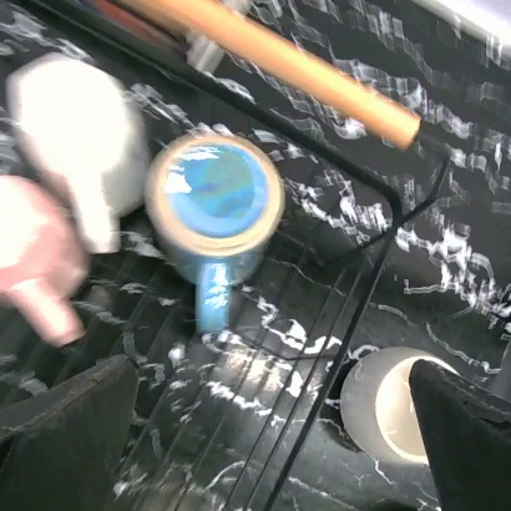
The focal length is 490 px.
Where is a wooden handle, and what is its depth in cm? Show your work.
Pixel: (249, 40)
Opposite edges: (268, 71), (285, 39)
Size in pixels = √((285 - 268)² + (71 - 39)²) = 36 px
True size ≈ 1.9 cm
Depth = focal length · true size / size in pixels = 490 · 1.9 / 36 = 25.9 cm
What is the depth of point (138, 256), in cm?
43.3
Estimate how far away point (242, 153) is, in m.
0.313
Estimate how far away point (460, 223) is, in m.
0.494
